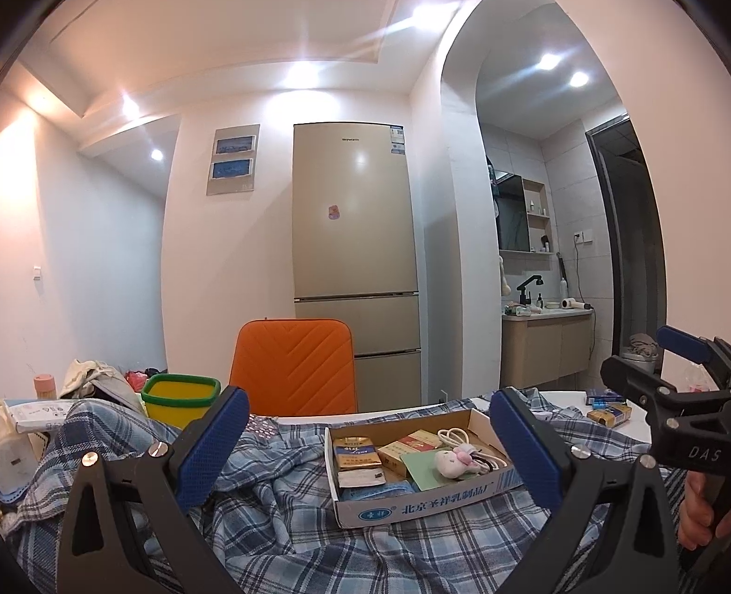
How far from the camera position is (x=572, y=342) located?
4.777 ft

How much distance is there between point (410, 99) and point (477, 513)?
7.447 feet

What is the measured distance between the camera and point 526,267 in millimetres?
1884

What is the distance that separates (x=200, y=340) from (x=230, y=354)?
217 mm

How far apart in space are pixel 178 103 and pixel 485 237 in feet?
7.716

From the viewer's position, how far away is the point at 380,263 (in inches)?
46.95

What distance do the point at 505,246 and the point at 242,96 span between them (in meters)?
2.186

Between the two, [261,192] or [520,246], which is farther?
[520,246]

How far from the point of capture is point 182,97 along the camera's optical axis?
4.631 ft

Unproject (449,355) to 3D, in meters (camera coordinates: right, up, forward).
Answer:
(0.454, -0.316, 1.482)

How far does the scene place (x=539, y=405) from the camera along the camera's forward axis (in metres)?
0.443

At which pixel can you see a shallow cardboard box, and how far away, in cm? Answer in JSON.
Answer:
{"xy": [415, 505], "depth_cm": 22.1}

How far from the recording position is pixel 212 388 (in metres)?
0.439

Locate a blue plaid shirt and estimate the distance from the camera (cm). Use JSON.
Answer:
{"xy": [294, 545], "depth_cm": 19.0}

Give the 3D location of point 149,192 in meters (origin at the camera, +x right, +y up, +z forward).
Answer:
(-2.608, 1.288, 2.576)

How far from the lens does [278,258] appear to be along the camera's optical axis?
1.623 meters

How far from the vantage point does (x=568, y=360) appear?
1.460m

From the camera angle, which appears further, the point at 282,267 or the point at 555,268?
the point at 555,268

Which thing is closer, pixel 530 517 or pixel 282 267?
pixel 530 517
